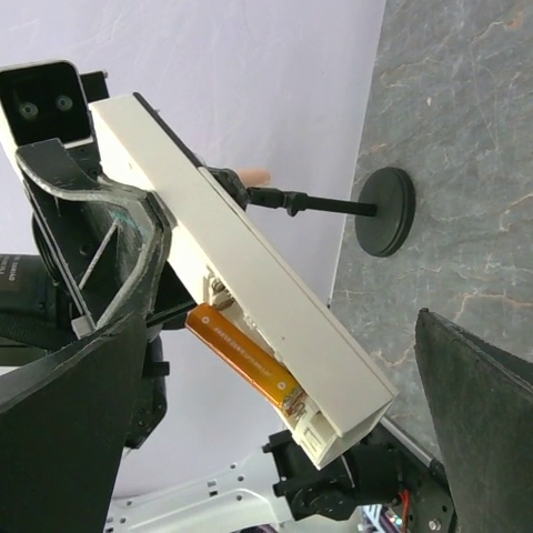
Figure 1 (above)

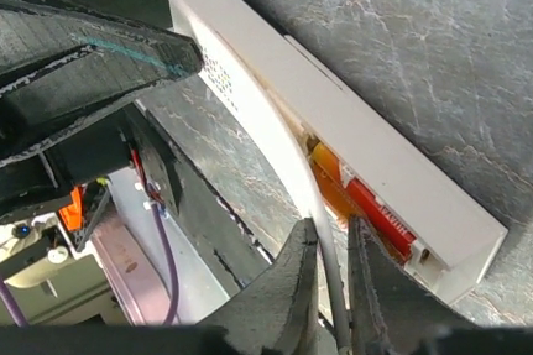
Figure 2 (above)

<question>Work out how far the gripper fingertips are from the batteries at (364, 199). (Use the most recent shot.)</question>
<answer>Estimated at 0.012 m.</answer>
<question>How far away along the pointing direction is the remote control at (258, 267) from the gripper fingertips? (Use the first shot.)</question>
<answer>That'd be 0.008 m.</answer>
